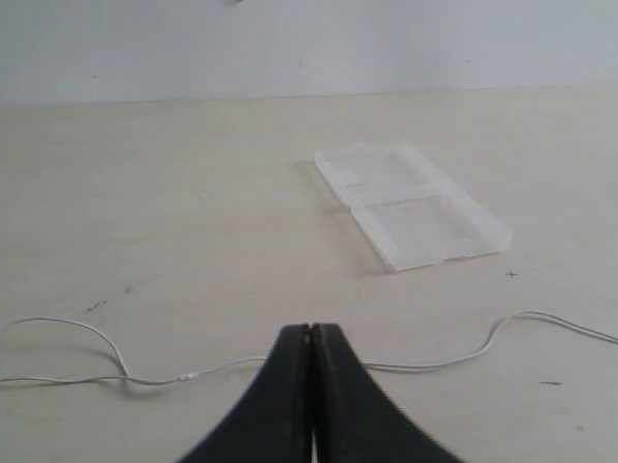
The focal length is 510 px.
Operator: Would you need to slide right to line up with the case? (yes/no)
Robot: Yes.
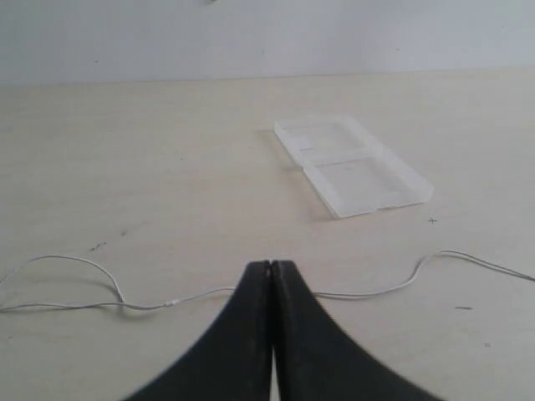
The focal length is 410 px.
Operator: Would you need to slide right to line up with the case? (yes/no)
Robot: Yes.
